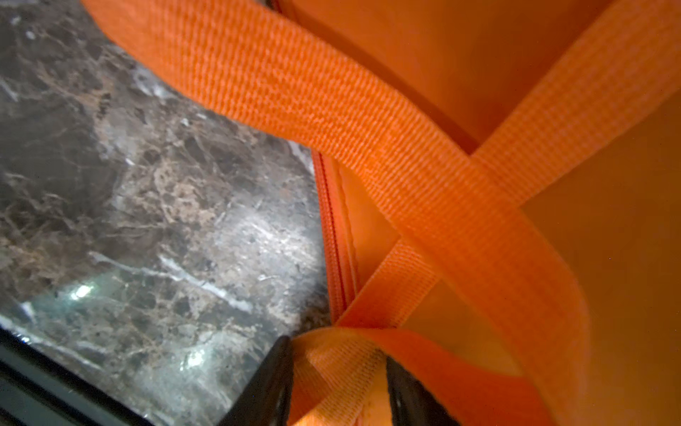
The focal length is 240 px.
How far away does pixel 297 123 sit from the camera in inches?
3.25

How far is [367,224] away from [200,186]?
0.071 metres

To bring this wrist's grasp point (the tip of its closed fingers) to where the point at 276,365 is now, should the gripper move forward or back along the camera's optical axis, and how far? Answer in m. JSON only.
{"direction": "back", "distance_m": 0.020}

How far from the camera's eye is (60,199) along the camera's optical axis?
0.111 metres

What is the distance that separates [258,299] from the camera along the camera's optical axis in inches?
4.10

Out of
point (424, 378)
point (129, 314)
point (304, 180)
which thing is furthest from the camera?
point (129, 314)

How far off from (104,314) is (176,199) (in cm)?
7.1

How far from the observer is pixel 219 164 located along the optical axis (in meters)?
0.098

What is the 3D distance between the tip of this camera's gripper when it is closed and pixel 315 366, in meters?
0.012

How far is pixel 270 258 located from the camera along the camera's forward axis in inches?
3.95

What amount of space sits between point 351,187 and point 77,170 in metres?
0.125

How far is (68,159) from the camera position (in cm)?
10.7

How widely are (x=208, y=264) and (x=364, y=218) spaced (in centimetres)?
7.1

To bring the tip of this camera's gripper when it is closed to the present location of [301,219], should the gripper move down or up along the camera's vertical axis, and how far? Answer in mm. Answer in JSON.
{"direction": "up", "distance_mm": 48}

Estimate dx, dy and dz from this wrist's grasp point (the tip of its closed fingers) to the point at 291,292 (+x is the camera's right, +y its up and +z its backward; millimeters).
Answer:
(-21, 19, -6)

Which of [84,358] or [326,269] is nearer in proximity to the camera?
[326,269]

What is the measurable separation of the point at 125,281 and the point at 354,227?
0.369 feet

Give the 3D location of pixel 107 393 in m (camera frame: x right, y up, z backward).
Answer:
(-0.122, -0.089, -0.125)

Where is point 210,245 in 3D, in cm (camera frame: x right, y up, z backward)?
(-5.6, -1.4, -10.4)

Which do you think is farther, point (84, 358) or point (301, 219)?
point (84, 358)

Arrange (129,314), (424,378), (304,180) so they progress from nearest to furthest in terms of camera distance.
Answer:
1. (424,378)
2. (304,180)
3. (129,314)

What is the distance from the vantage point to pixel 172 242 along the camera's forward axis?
4.17 inches

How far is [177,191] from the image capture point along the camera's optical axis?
102 millimetres

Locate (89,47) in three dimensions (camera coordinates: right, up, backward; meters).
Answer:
(-0.103, 0.063, -0.098)

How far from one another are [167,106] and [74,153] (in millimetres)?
52

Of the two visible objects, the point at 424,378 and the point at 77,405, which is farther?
the point at 77,405

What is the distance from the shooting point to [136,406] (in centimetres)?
12.3
